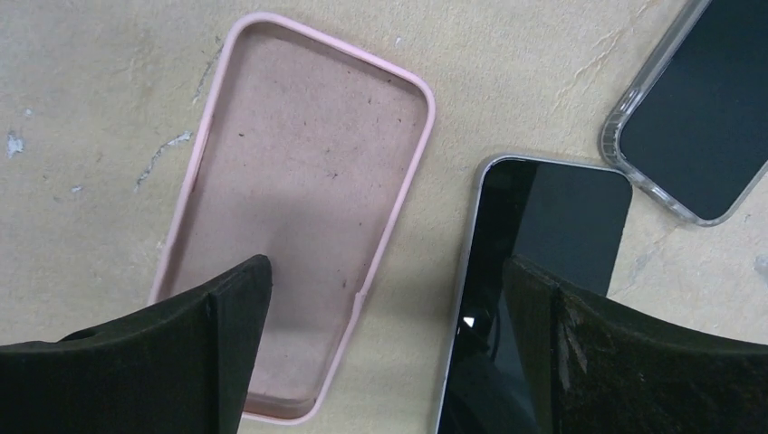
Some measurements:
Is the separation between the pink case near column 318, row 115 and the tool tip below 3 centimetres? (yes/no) No.
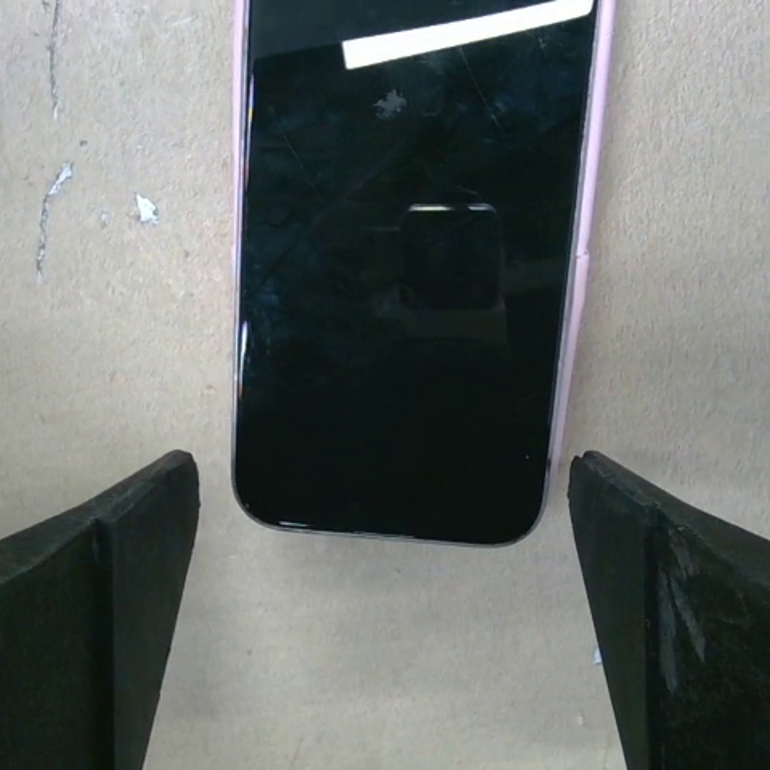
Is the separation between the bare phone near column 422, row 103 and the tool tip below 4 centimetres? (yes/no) No.
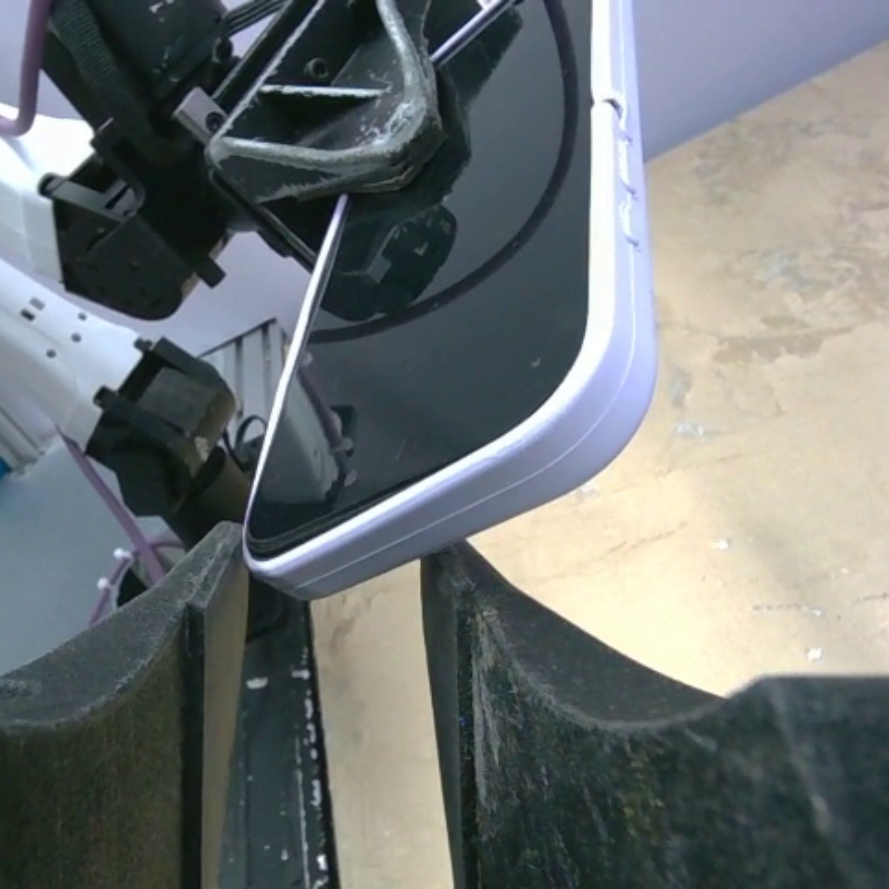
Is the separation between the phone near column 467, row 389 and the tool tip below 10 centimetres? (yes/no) Yes.
